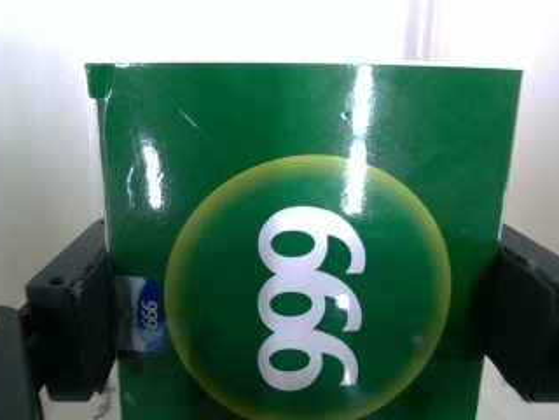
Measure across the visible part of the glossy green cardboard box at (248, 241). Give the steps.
Physical size ~ 7.8 cm
Edge pixels: (109, 240), (497, 243)
Size in pixels = sqrt((497 - 109)**2 + (243 - 240)**2) = 388 px
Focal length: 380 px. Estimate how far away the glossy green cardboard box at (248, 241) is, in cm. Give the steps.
Distance = focal length * physical size / size in pixels = 380 * 7.8 / 388 = 7.6 cm
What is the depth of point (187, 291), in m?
0.075
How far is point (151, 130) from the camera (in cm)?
7.0
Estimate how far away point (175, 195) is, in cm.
7.2
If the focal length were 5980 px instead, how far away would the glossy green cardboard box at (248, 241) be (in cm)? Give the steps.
Distance = focal length * physical size / size in pixels = 5980 * 7.8 / 388 = 120.2 cm
